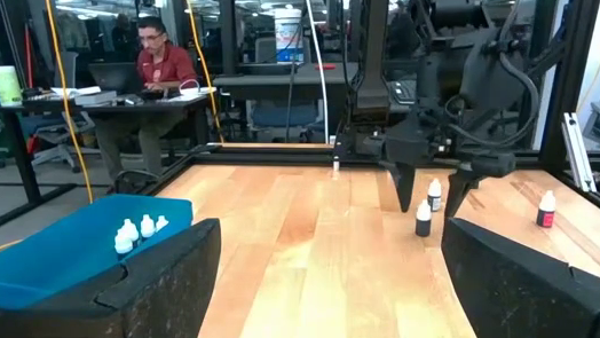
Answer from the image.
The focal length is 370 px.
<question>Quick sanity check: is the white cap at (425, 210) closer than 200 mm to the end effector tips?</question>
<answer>No.</answer>
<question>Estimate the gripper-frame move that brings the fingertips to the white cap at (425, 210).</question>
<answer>Right by 153 mm, down by 164 mm and forward by 349 mm.</answer>
